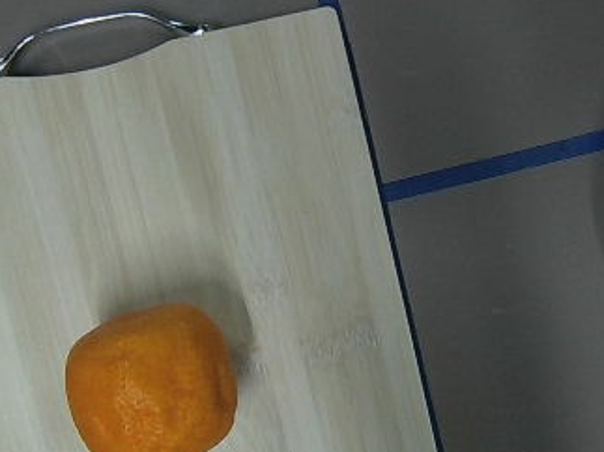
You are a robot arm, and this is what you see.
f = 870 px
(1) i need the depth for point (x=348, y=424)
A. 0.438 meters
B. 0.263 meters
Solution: A
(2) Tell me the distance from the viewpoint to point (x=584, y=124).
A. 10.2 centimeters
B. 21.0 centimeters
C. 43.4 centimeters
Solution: C
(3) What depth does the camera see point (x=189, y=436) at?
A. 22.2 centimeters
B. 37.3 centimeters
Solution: B
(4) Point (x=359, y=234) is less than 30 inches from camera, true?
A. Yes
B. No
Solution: A
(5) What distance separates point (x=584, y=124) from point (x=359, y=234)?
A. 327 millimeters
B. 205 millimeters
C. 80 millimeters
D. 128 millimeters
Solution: D
